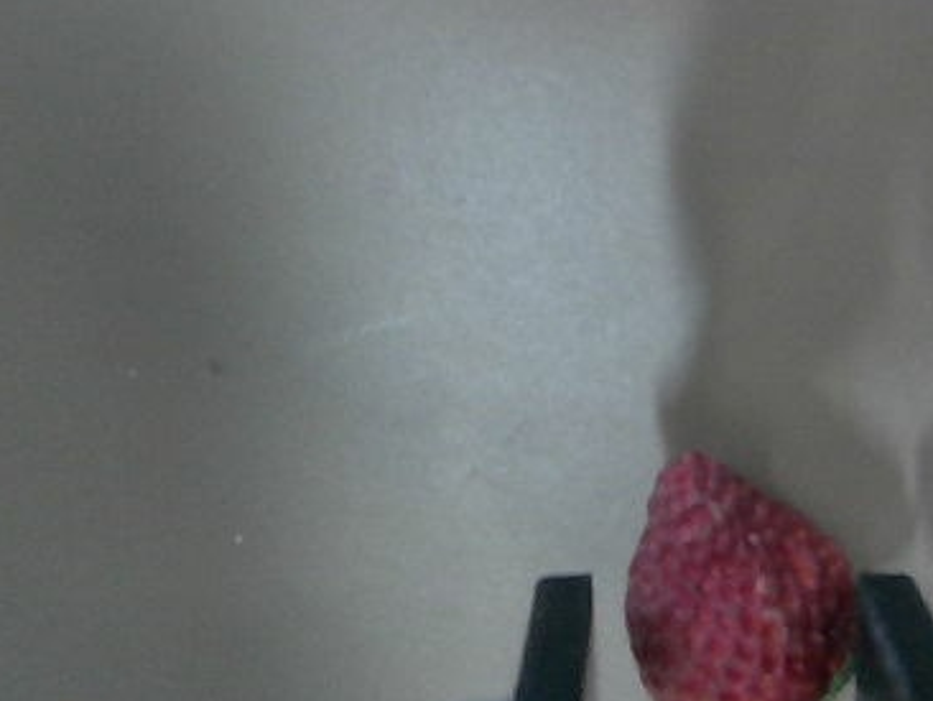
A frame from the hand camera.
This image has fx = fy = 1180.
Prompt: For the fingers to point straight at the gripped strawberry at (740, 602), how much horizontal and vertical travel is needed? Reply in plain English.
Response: Along its own axes, the gripper should go toward the gripped strawberry at (740, 602) by 0.001 meters to the right and 0.012 meters up.

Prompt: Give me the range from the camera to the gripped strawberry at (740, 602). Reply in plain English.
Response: The picture puts the gripped strawberry at (740, 602) at a depth of 0.147 meters.

